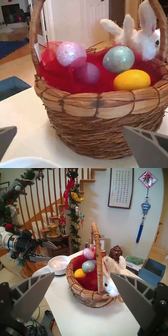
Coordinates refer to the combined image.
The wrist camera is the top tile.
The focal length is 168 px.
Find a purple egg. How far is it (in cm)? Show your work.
Position in the image: (87, 74)
Opposite edges: (81, 67), (98, 81)
Size in pixels = sqrt((98 - 81)**2 + (81 - 67)**2) = 22 px
Physical size ~ 3.5 cm
Depth = focal length * physical size / size in pixels = 168 * 3.5 / 22 = 26.7 cm
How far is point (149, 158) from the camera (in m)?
0.08
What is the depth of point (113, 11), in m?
4.58
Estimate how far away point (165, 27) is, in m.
0.26
